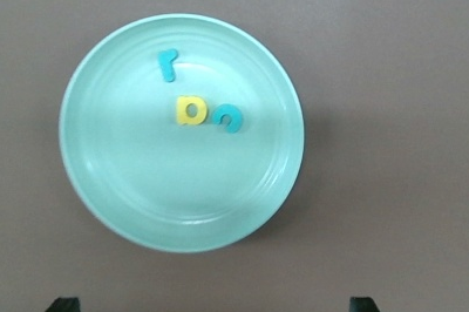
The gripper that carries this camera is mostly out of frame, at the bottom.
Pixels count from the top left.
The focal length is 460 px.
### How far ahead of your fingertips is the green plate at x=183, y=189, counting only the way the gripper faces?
0.232 m.

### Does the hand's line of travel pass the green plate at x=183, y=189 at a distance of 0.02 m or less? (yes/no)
No.

